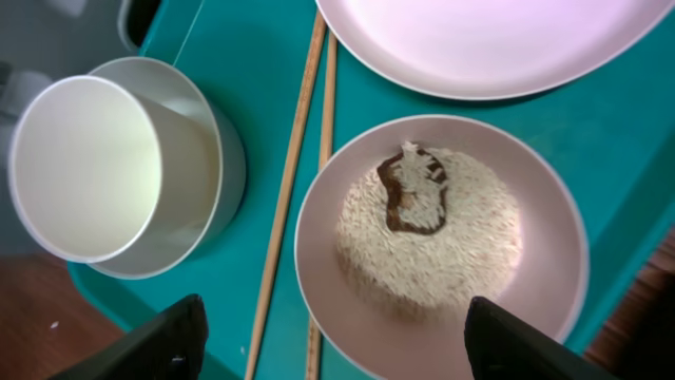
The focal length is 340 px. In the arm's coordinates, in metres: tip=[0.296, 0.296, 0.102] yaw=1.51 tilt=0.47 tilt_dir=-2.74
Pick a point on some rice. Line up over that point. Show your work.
Rice: at (416, 273)
Going straight down, the gripper lands at: (373, 253)
Error right in the picture ~ 0.023 m
Error up in the picture ~ -0.010 m
Picture right, in the arm's axes = (cos(yaw), sin(yaw)) = (cos(1.51), sin(1.51)) = (0.061, 0.998)
Picture up, in the arm's axes = (-sin(yaw), cos(yaw)) = (-0.998, 0.061)
Move = error right * picture right + error up * picture up = 0.023 * (0.061, 0.998) + (-0.010) * (-0.998, 0.061) = (0.011, 0.022) m
New position = tip + move = (0.296, 0.296) + (0.011, 0.022) = (0.307, 0.318) m
Length of the move = sqrt(0.011**2 + 0.022**2) = 0.025 m
Lined up to begin with (within 0.02 m)? 0.025 >= 0.02, so no
